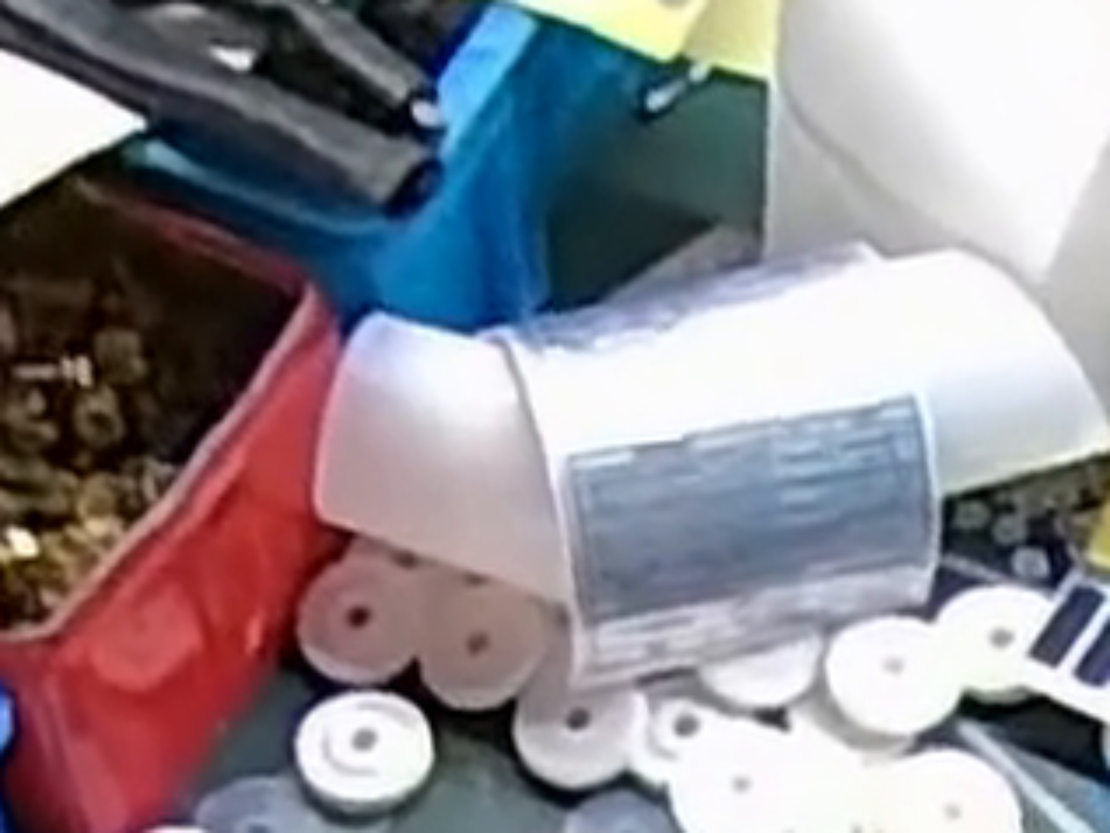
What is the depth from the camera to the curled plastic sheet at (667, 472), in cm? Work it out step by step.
Opposite edges: (324, 521), (1108, 418)
Real size parallel to the image plane ~ 16.0 cm
Apparent size = sqrt((1108 - 324)**2 + (521 - 418)**2) = 791 px
Focal length ~ 2750 px
Depth = focal length * real size / apparent size = 2750 * 16.0 / 791 = 55.6 cm
